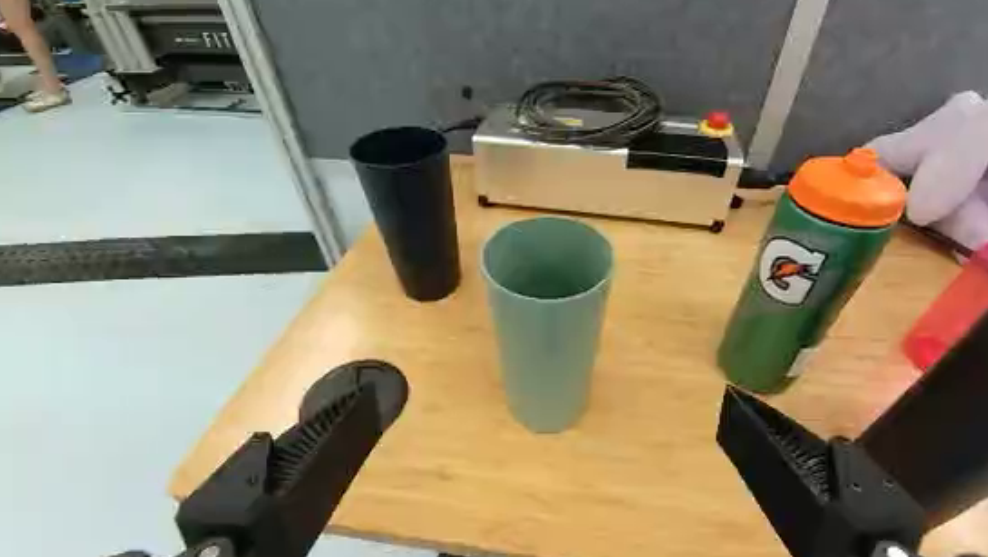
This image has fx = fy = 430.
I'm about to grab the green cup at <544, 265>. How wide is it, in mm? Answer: 69 millimeters, roughly.
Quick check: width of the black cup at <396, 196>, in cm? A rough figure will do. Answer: Around 7 centimeters across.
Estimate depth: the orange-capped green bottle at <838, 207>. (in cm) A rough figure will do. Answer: Its depth is about 27 centimeters.
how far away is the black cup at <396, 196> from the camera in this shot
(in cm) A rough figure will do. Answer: I'd estimate 39 centimeters.
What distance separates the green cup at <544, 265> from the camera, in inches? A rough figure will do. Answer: Its depth is about 13 inches.
